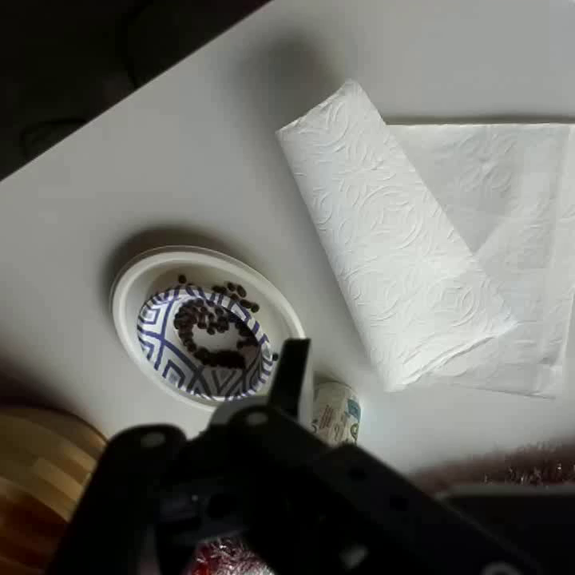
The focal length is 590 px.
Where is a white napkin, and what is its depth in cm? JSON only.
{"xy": [448, 204], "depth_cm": 51.2}
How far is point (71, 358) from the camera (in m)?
0.72
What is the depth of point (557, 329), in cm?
55.9
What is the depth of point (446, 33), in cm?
43.9
